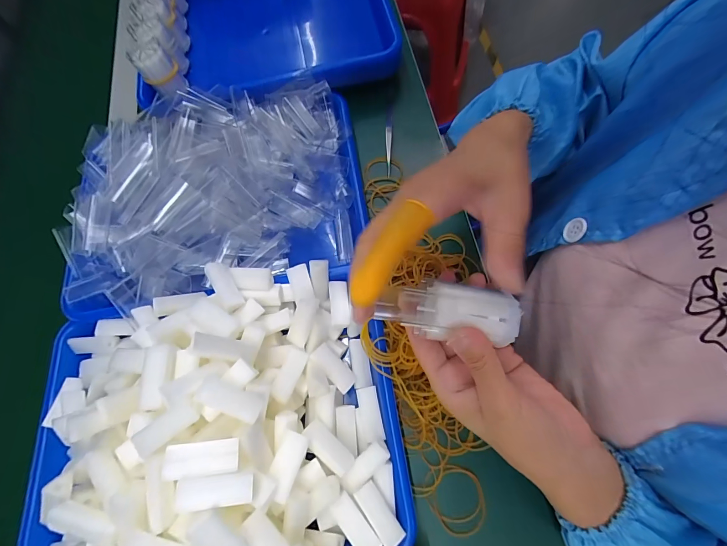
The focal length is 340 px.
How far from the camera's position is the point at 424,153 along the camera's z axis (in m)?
0.454

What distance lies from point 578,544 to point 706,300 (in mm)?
175

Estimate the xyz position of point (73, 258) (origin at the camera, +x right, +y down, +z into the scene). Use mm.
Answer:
(-300, -15, 350)

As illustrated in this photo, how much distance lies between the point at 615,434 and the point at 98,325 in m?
0.460

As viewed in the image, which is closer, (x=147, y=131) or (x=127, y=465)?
(x=127, y=465)

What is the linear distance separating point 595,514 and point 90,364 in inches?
17.47

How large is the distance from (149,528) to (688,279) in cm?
36.8

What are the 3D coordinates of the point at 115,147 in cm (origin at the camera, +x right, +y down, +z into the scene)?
(-27.5, -13.9, 37.5)

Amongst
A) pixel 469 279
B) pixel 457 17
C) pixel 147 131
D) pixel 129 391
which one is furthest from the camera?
pixel 457 17

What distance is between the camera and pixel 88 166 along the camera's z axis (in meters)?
0.385

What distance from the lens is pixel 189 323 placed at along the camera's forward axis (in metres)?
0.285

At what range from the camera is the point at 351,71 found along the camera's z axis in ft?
1.370

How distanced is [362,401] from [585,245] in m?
0.225

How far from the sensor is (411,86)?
0.449m

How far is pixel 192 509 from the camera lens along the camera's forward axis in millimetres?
208

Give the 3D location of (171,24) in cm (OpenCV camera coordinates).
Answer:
(-25.1, -32.4, 44.2)

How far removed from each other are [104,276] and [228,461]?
25.0 cm

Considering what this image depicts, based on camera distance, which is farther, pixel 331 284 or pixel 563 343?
pixel 331 284

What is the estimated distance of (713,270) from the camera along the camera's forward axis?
0.186 meters

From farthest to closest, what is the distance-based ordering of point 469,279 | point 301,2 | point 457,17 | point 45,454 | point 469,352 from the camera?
point 457,17 → point 301,2 → point 45,454 → point 469,279 → point 469,352

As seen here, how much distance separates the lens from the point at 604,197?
253 millimetres

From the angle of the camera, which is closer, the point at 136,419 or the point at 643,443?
the point at 643,443

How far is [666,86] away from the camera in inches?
9.27
